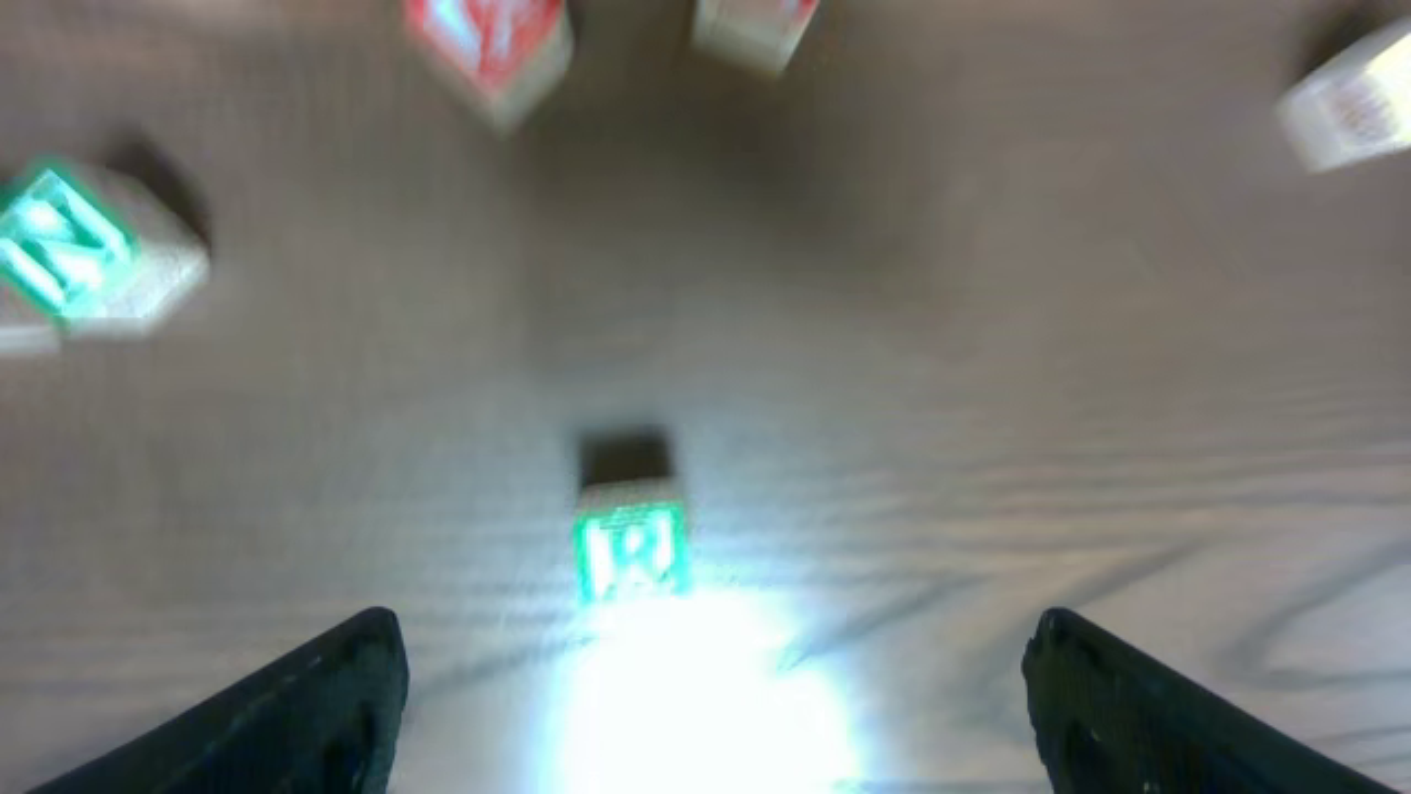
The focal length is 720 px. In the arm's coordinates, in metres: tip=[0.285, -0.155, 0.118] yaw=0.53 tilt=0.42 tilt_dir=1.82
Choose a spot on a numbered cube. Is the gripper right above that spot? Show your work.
Numbered cube: pixel (629, 526)
Where the gripper would land: (662, 499)
Offset right in the picture ~ -0.009 m
Offset up in the picture ~ -0.006 m
Picture right, in the arm's axes = (cos(yaw), sin(yaw)) = (cos(0.53), sin(0.53)) = (0.863, 0.506)
Picture up, in the arm's axes = (-sin(yaw), cos(yaw)) = (-0.506, 0.863)
Move = offset right * picture right + offset up * picture up = -0.009 * (0.863, 0.506) + (-0.006) * (-0.506, 0.863) = (-0.005, -0.010) m
Target = tip + move = (0.285, -0.155) + (-0.005, -0.010) = (0.280, -0.165) m
Distance to move = sqrt((-0.005)**2 + (-0.010)**2) = 0.011 m
Lined up (within 0.02 m)? 0.011 < 0.02, so yes
